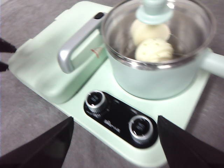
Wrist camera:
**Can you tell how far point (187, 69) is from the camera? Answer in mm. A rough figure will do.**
205 mm

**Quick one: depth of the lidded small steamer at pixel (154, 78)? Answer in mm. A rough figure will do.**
212 mm

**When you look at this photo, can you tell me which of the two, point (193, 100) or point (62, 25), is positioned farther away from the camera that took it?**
point (62, 25)

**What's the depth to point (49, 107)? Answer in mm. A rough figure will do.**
350 mm

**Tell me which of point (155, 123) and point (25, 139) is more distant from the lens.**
point (25, 139)

